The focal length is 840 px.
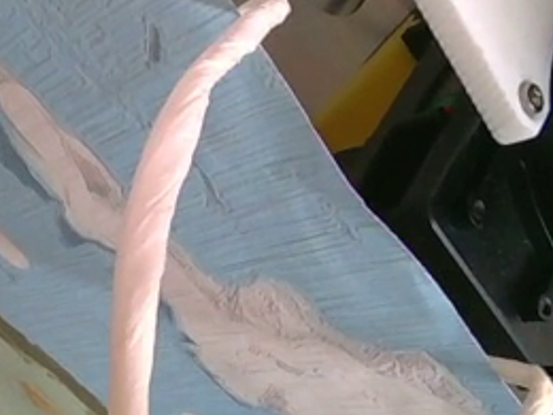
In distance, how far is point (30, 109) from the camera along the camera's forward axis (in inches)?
5.61

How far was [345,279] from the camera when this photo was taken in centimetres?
14.0

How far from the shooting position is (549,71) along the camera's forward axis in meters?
0.157

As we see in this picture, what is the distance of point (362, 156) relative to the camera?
0.162m

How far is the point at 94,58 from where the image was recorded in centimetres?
12.5

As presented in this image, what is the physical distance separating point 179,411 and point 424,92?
0.290ft

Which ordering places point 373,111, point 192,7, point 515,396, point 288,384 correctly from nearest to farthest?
point 192,7
point 515,396
point 288,384
point 373,111

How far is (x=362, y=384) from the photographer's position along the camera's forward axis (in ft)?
0.515

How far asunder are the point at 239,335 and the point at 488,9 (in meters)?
0.073

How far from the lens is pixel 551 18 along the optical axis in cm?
16.1

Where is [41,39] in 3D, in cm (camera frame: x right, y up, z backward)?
(-3.7, 2.7, -12.7)

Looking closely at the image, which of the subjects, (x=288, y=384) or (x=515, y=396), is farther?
(x=288, y=384)

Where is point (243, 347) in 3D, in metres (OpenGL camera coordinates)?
(-0.007, -0.027, -0.165)

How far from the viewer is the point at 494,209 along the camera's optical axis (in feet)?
0.497

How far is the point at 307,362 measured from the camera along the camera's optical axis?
15.9 cm

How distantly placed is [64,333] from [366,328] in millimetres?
91

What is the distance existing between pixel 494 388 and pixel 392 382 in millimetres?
18

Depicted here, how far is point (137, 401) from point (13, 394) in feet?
0.679

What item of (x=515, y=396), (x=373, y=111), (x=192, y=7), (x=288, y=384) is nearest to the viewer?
(x=192, y=7)

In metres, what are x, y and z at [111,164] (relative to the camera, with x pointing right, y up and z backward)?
(-0.029, 0.007, -0.144)

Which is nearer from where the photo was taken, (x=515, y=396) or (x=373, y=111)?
(x=515, y=396)

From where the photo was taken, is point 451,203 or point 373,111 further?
point 373,111

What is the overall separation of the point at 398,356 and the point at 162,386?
0.062 m
